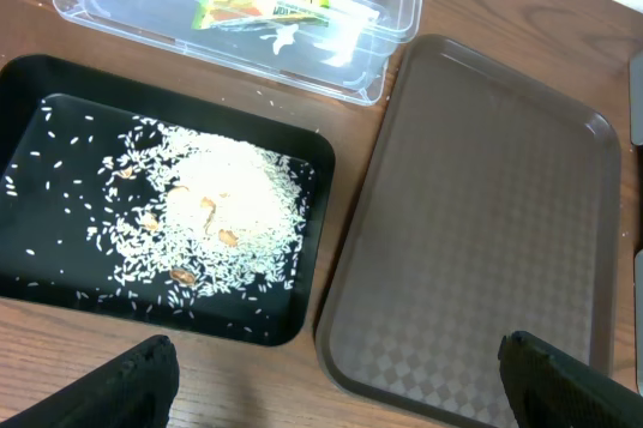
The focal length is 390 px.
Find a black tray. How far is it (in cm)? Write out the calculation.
Pixel: (41, 82)
Edges: (113, 315), (156, 88)
Size in pixels = √((156 - 113)² + (315 - 88)²) = 231 px
Actual size ≈ 19.2 cm
Depth = focal length · actual size / size in pixels = 390 · 19.2 / 231 = 32.4 cm
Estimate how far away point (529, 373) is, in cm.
8.3
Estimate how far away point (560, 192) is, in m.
0.453
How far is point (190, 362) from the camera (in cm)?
30.8
